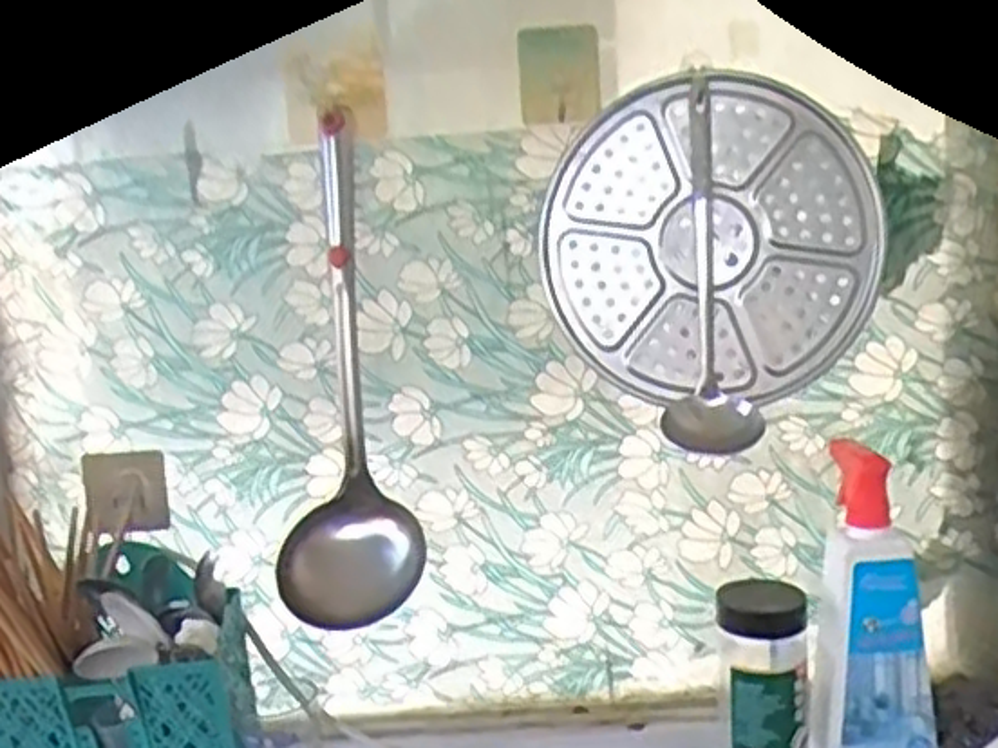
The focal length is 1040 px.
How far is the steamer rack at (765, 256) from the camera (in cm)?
77.0
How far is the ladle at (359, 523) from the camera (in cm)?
74.4
